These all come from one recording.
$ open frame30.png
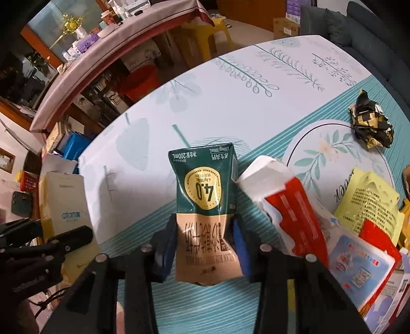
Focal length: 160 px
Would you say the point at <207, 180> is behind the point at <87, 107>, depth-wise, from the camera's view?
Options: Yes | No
No
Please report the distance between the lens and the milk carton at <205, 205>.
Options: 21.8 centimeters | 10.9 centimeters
10.9 centimeters
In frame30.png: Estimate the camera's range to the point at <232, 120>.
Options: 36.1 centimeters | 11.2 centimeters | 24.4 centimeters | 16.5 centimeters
16.5 centimeters
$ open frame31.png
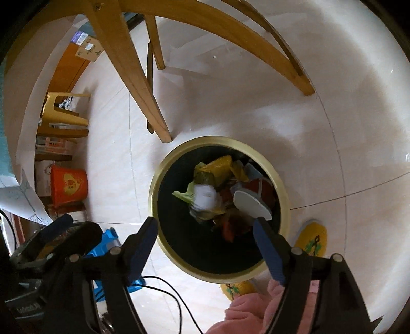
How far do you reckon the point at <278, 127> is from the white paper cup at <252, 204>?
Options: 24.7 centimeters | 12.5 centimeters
24.7 centimeters
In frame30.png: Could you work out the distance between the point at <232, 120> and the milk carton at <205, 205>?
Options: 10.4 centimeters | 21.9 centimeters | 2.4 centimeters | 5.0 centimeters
10.4 centimeters
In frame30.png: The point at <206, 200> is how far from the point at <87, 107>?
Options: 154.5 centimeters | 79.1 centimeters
154.5 centimeters
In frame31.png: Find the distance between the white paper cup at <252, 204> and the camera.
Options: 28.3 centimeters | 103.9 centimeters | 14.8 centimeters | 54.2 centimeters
28.3 centimeters
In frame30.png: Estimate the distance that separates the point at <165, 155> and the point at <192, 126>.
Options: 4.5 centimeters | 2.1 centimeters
4.5 centimeters
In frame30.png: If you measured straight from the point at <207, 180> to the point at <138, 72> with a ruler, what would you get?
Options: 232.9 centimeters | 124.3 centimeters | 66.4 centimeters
124.3 centimeters
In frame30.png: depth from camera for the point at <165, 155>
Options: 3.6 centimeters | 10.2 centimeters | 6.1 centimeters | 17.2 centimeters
17.2 centimeters
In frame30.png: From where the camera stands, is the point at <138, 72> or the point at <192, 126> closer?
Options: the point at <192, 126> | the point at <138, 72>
the point at <192, 126>
